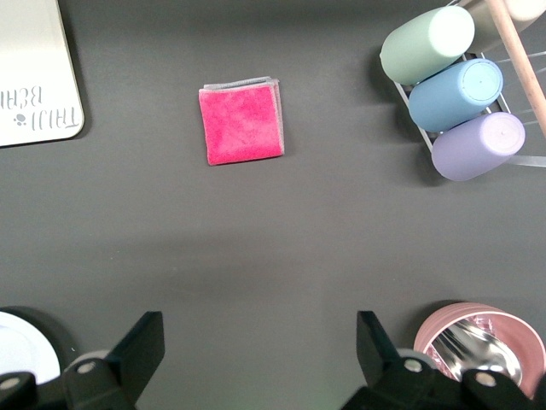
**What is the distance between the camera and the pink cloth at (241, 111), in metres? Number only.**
0.508

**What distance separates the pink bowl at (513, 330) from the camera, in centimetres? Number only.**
52.4

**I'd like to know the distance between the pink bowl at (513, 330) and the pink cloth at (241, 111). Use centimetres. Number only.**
55.4

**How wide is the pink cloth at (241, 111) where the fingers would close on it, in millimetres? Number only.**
119

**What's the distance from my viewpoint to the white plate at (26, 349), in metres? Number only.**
0.583

